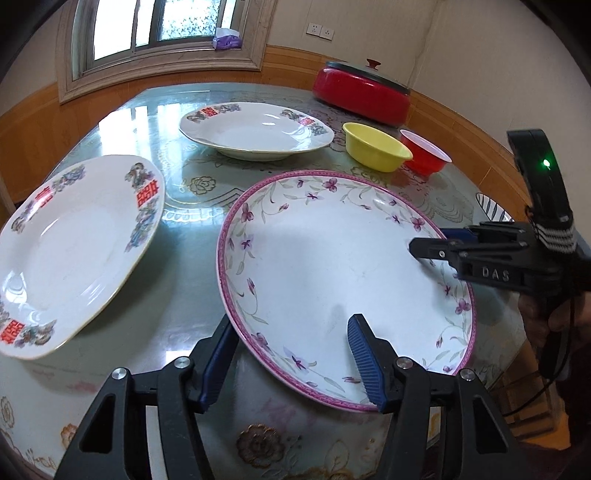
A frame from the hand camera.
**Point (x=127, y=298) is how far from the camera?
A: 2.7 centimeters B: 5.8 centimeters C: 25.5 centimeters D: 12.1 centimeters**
D: 12.1 centimeters

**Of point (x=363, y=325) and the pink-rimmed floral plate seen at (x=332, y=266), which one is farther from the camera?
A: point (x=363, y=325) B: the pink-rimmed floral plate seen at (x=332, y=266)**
B: the pink-rimmed floral plate seen at (x=332, y=266)

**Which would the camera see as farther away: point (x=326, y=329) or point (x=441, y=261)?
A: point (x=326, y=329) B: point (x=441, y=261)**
B: point (x=441, y=261)

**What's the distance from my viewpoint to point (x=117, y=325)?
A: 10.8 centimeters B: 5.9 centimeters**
A: 10.8 centimeters

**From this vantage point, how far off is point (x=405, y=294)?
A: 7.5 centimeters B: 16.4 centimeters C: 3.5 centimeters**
B: 16.4 centimeters

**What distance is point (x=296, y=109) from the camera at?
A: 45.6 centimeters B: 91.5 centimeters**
A: 45.6 centimeters

